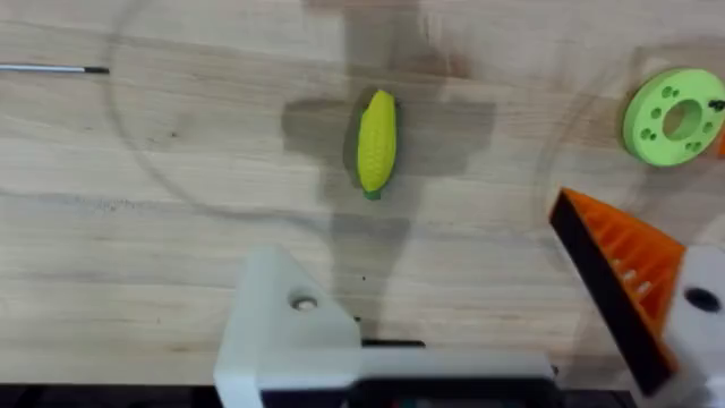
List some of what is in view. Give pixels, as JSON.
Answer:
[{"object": "holder", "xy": [288, 323]}]

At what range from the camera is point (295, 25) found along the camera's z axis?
0.341 meters

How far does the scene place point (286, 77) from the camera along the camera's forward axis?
0.352 m

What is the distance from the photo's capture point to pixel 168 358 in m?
0.419

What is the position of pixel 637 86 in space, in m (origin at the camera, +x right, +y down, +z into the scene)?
(0.260, -0.113, 0.385)

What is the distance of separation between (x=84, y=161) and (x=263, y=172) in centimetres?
15.1

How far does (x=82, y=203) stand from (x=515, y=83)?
40.2 cm

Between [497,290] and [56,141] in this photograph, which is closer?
[56,141]

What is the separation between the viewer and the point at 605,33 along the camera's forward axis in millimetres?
368

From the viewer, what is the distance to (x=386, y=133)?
0.352m

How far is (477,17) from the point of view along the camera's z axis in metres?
0.353

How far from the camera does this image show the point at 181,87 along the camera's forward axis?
0.345m

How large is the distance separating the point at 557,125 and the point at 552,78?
43 millimetres

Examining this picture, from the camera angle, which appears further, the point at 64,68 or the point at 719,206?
the point at 719,206

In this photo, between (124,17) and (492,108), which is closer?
(124,17)

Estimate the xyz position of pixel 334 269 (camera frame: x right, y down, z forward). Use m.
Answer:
(-0.024, 0.060, 0.409)

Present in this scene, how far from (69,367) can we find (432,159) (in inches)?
16.23

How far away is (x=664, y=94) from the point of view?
386 millimetres
